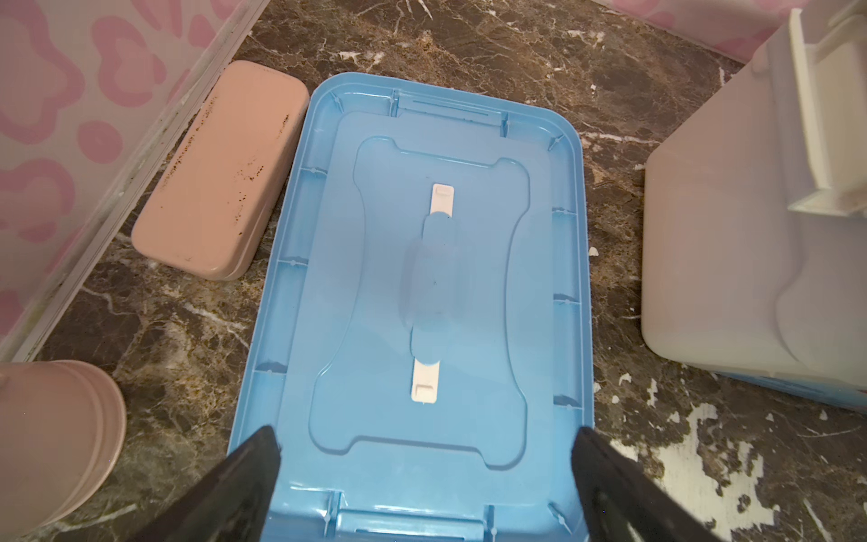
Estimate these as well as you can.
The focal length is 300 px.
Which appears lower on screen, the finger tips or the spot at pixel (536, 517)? the spot at pixel (536, 517)
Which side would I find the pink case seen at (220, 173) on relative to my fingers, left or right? left
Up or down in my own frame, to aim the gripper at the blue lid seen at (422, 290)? down
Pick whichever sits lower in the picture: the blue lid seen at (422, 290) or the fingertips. the fingertips
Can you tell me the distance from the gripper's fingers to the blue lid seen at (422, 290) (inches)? roughly 6.0 in
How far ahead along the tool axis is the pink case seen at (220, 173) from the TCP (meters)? roughly 0.168 m
